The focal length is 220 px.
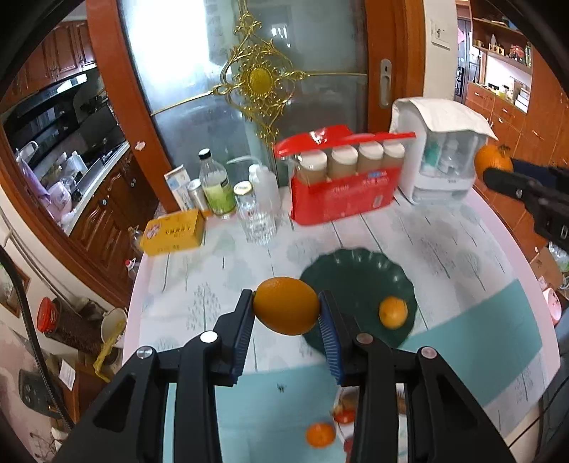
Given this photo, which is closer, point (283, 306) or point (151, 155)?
point (283, 306)

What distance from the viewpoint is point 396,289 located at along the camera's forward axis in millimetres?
391

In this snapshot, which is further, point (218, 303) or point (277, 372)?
point (218, 303)

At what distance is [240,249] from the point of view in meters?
0.523

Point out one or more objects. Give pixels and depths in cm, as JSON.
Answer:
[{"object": "dark green scalloped plate", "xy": [355, 274], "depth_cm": 43.4}, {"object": "yellow box", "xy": [174, 231], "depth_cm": 53.0}, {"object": "white organiser box", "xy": [441, 156], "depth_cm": 43.6}]

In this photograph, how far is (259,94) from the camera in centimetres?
46.8

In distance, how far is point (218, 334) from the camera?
0.257 feet

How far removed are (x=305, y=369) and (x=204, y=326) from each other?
219 millimetres

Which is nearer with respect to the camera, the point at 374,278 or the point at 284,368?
the point at 284,368

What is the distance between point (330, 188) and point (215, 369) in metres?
0.424

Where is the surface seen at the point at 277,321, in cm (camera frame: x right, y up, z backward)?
(-0.3, -4.0, -10.5)

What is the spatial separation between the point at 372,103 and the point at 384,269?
46.5cm

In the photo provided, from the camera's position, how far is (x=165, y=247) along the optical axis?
0.533 m

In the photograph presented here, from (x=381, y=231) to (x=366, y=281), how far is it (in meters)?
0.156

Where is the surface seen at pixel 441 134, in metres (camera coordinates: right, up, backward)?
(0.386, 0.261, -0.383)

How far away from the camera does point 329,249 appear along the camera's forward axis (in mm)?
492

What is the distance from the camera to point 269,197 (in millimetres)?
546

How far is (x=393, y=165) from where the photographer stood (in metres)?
0.432
